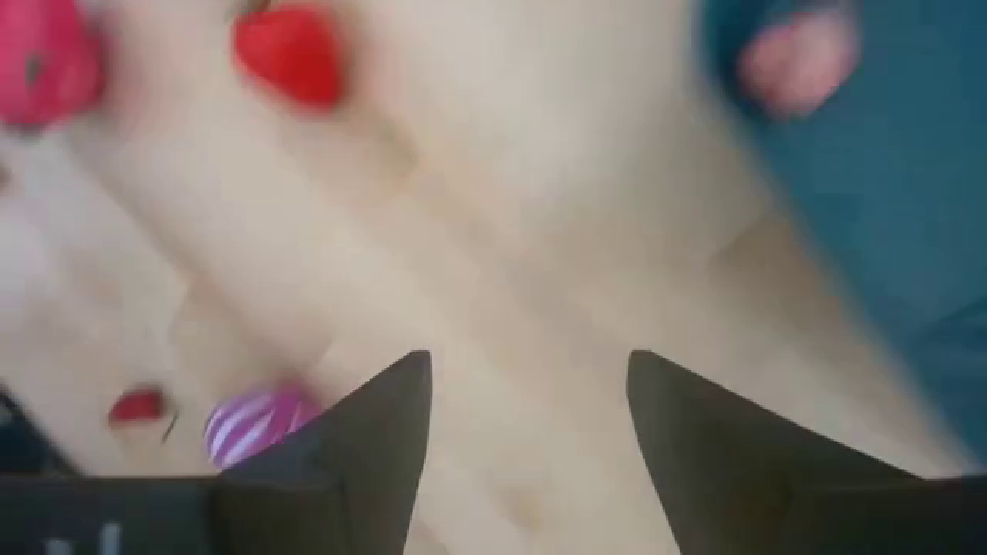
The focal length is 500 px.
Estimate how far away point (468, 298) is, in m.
0.205
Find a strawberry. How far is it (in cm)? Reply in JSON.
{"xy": [290, 56], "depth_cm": 17.5}
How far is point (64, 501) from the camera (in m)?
0.034
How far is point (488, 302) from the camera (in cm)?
20.2
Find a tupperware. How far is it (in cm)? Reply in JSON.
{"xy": [879, 170], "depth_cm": 14.6}
